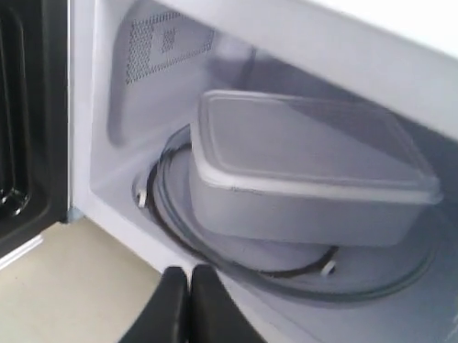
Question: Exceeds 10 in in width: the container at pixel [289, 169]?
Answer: no

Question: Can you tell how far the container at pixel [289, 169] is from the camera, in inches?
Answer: approximately 13.1 in

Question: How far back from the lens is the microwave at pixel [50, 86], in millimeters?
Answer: approximately 303 mm

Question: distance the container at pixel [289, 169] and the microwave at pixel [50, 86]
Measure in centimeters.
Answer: approximately 17.7 cm

